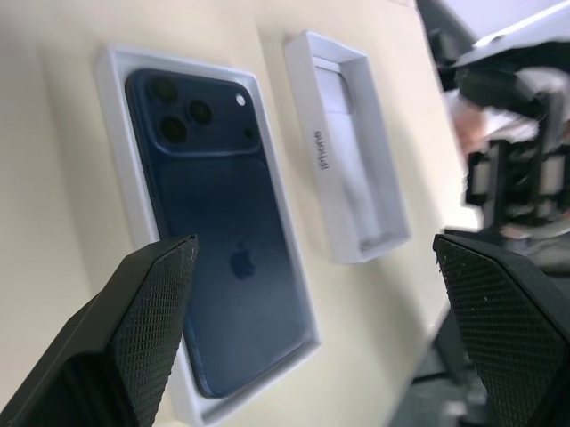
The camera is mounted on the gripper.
Which sits in front relative to the camera, the white lid at (341, 169) or pixel (488, 148)?
Pixel (488, 148).
Check whether pixel (367, 193) lies at a greater depth than pixel (185, 57). Answer yes or no.
Yes.
For pixel (362, 281) and pixel (113, 41), which is farther from the camera?
Pixel (362, 281).
If I'm looking through this camera, how far away is pixel (207, 169)? I need it in cm. Roughly is fine.
Around 18cm.
Tell me the distance from the camera to pixel (207, 109). I need it in cm. Roughly is fine.
Around 19cm.
